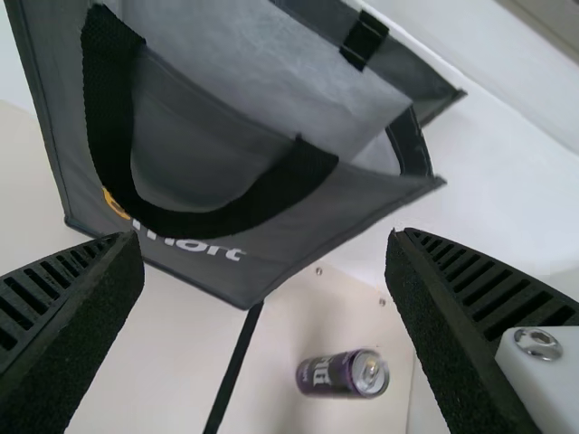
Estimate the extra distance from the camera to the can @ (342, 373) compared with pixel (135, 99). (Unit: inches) 9.1 in
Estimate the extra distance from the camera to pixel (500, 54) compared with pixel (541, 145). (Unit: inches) 4.3 in
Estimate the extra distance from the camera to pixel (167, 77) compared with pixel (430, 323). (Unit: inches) 3.9 in
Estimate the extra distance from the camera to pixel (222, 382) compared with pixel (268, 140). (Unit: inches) 11.8 in
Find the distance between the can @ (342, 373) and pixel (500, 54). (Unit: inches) 17.8 in
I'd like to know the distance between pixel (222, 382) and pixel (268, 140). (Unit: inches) 16.3 in
